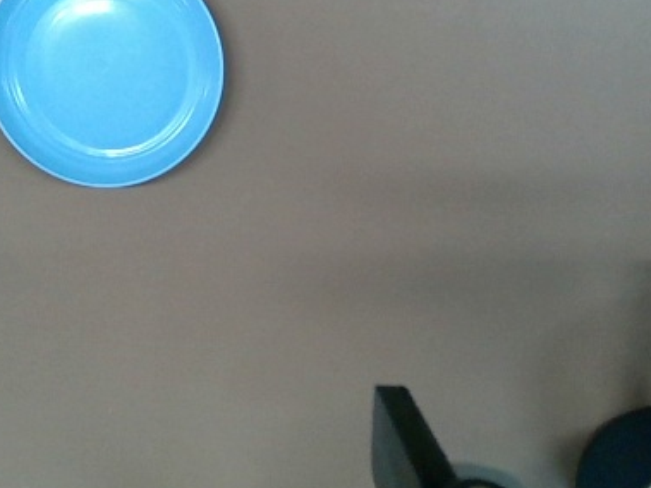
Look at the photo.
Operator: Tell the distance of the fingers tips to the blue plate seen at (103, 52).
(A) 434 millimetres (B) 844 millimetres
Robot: A
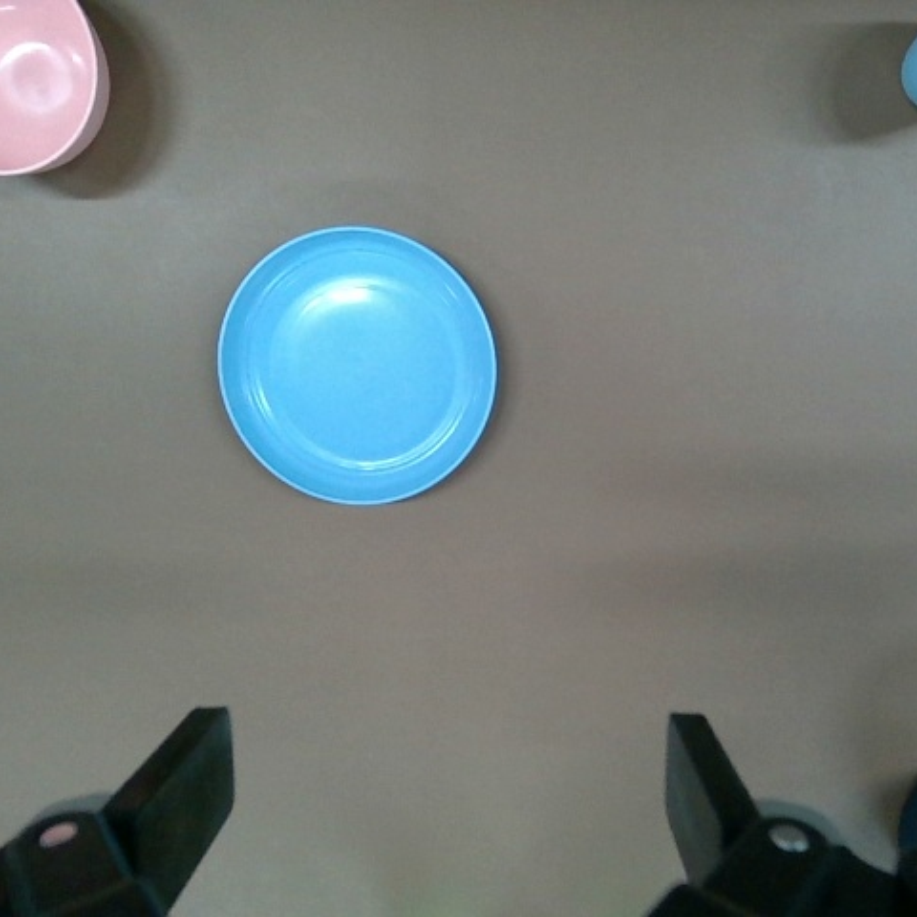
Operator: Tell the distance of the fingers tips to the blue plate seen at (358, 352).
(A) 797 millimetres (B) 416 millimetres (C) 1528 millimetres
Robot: B
